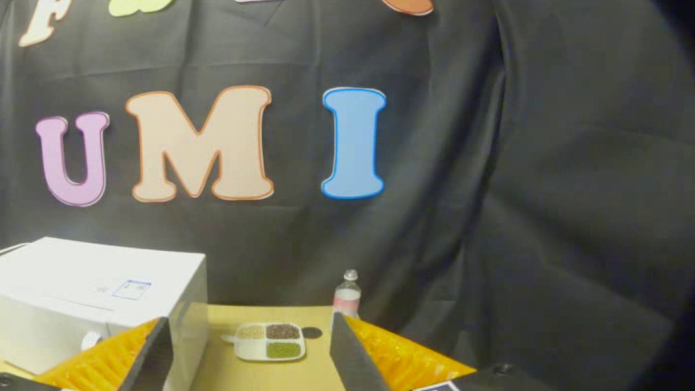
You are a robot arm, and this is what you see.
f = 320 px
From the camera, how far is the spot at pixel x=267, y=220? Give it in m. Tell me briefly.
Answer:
Along the camera's viewing axis, the spot at pixel x=267, y=220 is 0.727 m out.
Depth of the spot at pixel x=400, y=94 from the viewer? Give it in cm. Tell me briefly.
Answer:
The distance from the camera to the spot at pixel x=400, y=94 is 75.9 cm.
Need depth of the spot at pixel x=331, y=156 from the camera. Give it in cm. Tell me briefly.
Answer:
The spot at pixel x=331, y=156 sits 74.3 cm from the camera.
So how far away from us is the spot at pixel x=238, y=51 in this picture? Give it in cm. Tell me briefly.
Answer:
Along the camera's viewing axis, the spot at pixel x=238, y=51 is 64.3 cm out.
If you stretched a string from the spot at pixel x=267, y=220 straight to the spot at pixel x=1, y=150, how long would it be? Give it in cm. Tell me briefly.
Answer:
The distance from the spot at pixel x=267, y=220 to the spot at pixel x=1, y=150 is 84.0 cm.
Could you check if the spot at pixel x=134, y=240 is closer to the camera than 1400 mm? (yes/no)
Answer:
yes
